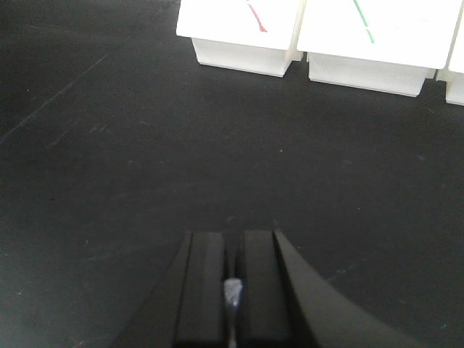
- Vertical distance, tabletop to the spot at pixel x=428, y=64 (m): 0.056
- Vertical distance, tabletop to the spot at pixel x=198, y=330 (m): 0.191
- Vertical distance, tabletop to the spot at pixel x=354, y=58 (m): 0.046
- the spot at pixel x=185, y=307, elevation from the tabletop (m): 0.187
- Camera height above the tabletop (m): 0.259
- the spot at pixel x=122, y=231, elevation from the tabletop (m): 0.000
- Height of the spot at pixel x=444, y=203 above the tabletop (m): 0.000
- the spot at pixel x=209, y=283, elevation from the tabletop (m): 0.181
